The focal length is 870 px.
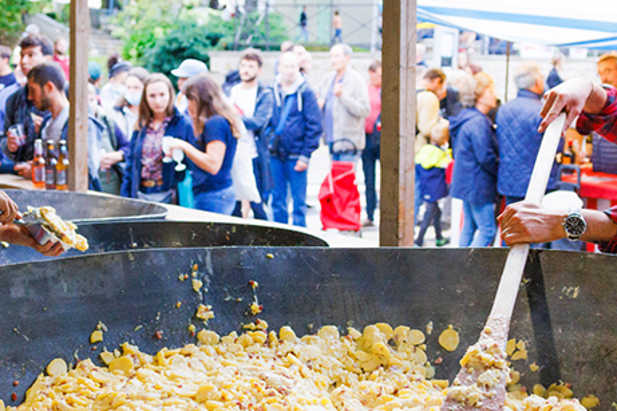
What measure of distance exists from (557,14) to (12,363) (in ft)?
21.6

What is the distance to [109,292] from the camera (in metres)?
2.00

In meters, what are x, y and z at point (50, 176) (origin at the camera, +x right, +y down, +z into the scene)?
(-1.69, -0.19, 5.67)

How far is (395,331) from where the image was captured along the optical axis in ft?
7.05

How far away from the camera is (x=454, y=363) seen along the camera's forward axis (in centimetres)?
212

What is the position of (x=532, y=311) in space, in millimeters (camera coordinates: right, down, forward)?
(519, 244, 2059)

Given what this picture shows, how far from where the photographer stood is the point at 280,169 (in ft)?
23.6

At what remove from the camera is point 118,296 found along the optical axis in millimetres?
2017

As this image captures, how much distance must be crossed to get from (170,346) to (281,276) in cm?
32

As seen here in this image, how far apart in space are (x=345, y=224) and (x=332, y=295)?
5182 millimetres

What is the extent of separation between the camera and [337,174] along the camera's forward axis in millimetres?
7195

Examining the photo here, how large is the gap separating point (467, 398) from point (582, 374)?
0.37 m

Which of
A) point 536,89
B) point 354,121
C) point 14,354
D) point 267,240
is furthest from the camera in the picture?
point 354,121

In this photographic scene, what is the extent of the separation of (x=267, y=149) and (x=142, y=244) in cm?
427

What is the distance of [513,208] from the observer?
200 centimetres

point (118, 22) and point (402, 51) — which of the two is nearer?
point (402, 51)

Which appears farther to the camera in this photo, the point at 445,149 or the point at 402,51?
the point at 445,149

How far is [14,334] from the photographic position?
72.9 inches

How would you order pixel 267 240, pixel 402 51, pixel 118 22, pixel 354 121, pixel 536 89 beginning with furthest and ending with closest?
pixel 118 22 > pixel 354 121 > pixel 536 89 > pixel 402 51 > pixel 267 240

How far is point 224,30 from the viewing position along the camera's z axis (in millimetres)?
17684

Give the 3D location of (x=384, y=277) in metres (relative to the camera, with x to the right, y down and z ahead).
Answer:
(0.19, 0.18, 2.16)

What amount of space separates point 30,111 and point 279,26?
485 inches

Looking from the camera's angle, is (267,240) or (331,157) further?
(331,157)
